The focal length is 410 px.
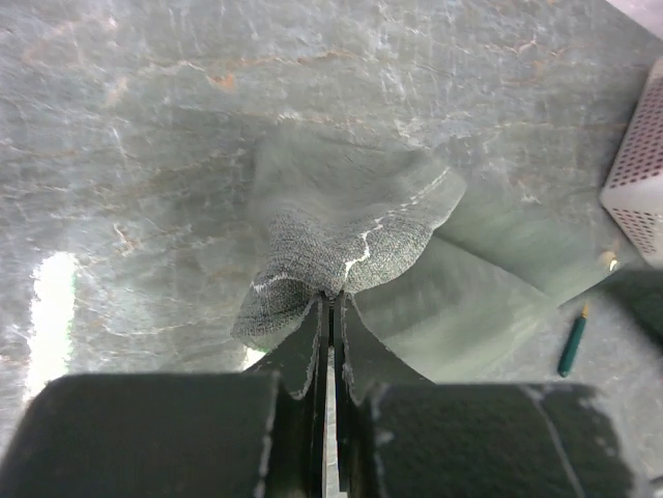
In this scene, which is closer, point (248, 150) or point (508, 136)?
point (248, 150)

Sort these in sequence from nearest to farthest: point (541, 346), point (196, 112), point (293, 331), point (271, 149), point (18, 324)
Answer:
point (293, 331) → point (18, 324) → point (196, 112) → point (271, 149) → point (541, 346)

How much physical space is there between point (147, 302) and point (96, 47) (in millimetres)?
178

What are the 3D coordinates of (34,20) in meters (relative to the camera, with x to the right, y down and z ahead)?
(-0.193, -0.147, 0.256)

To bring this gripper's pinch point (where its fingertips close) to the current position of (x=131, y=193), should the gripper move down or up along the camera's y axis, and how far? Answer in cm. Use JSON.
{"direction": "up", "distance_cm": 5.9}

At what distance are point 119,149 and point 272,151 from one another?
0.367ft

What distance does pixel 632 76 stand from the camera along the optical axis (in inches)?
23.54

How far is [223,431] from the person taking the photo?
31 millimetres

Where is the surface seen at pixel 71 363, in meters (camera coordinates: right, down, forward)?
(-0.178, 0.075, 0.269)

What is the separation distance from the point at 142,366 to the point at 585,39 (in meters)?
0.65

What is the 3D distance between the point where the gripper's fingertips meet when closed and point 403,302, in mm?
244

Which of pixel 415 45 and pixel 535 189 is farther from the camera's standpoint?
pixel 535 189

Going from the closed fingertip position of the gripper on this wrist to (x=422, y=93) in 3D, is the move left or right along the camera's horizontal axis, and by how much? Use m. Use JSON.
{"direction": "right", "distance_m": 0.087}

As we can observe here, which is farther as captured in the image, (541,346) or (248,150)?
(541,346)

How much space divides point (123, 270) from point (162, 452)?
0.29 meters

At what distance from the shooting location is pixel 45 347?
10.32 inches

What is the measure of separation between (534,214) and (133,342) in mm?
451

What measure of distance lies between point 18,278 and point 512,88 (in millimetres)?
505

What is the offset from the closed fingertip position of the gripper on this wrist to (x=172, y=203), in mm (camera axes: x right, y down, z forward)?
(-119, -53, 148)

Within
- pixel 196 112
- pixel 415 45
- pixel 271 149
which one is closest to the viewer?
pixel 196 112

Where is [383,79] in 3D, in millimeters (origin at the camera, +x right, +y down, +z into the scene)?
(44, -163, 385)

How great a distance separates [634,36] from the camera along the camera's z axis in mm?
597

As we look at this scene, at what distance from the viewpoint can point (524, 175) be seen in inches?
19.08

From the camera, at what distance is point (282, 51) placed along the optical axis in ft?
1.10

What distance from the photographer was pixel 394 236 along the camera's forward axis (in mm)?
179

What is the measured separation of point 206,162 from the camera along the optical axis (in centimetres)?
30.8

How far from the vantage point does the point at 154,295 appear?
29.3 cm
